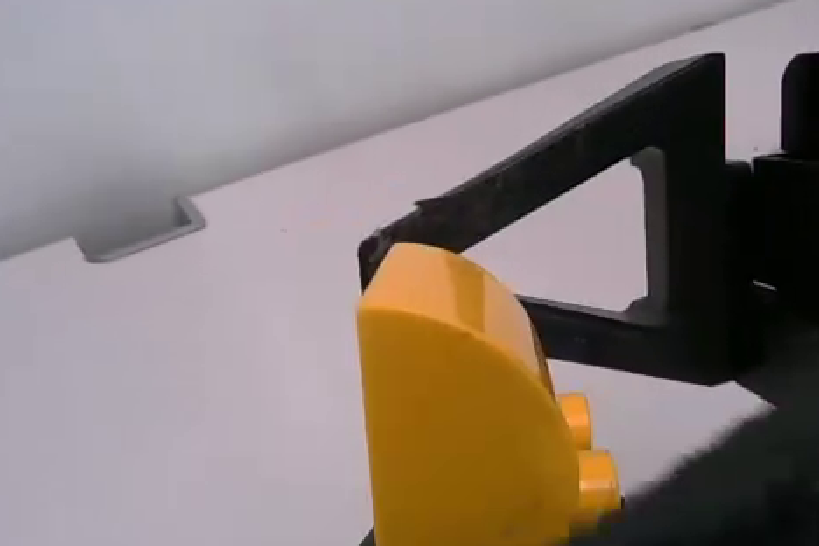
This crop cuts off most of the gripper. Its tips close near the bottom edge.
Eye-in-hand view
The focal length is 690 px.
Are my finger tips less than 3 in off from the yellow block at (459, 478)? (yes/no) Yes
